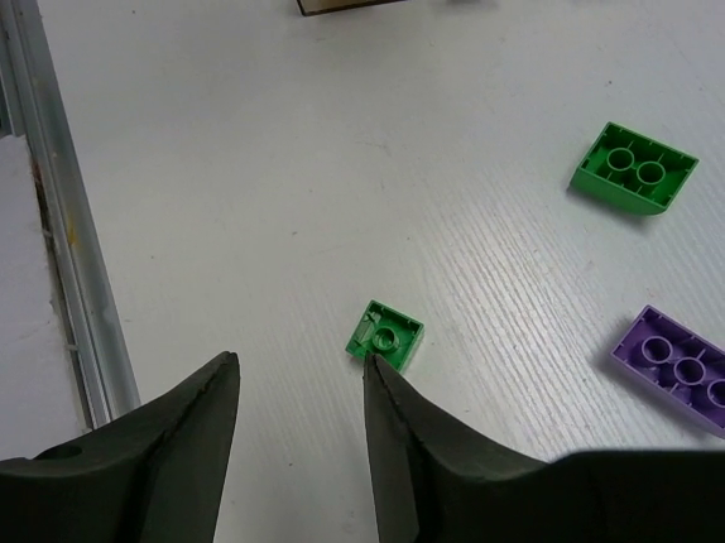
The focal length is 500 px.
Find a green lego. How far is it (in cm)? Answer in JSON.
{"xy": [628, 171], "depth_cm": 25.7}
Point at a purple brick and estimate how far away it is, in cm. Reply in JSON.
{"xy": [658, 350], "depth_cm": 23.9}
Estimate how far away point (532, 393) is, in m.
0.26
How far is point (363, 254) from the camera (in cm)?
30.3
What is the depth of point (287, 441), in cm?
28.9
